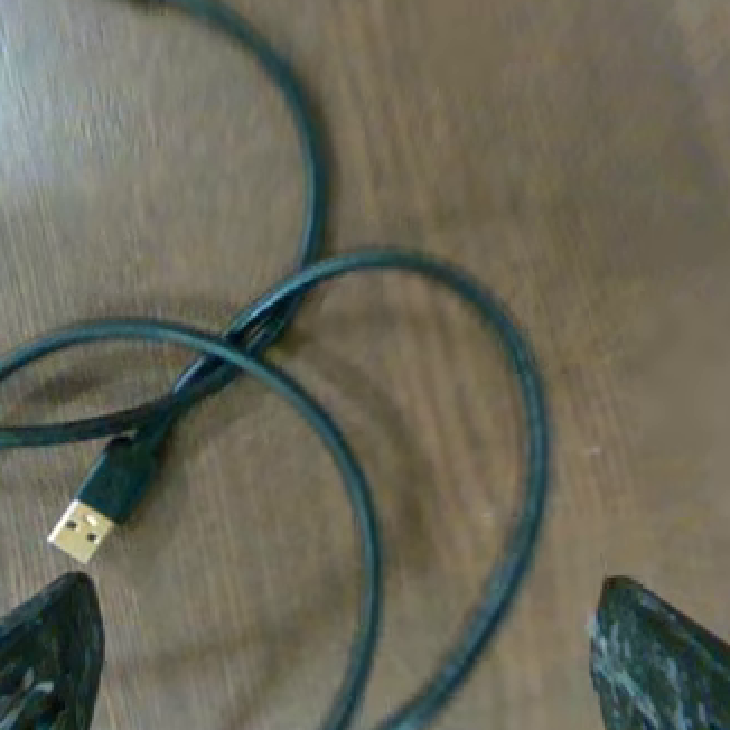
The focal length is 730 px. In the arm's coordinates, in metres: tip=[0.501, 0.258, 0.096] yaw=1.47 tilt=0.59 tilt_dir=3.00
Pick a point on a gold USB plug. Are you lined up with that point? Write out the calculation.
Gold USB plug: at (88, 529)
Going straight down, the gripper lands at: (339, 535)
Offset right in the image ≈ -0.065 m
Offset up in the image ≈ 0.003 m
Image right, in the arm's axes = (cos(yaw), sin(yaw)) = (cos(1.47), sin(1.47)) = (0.101, 0.995)
Image up, in the arm's axes = (-sin(yaw), cos(yaw)) = (-0.995, 0.101)
Move = offset right * image right + offset up * image up = -0.065 * (0.101, 0.995) + 0.003 * (-0.995, 0.101) = (-0.010, -0.064) m
Target = tip + move = (0.501, 0.258) + (-0.010, -0.064) = (0.491, 0.194) m
Distance to move = sqrt((-0.010)^2 + (-0.064)^2) = 0.065 m
Lined up (within 0.02 m)? 0.065 >= 0.02, so no
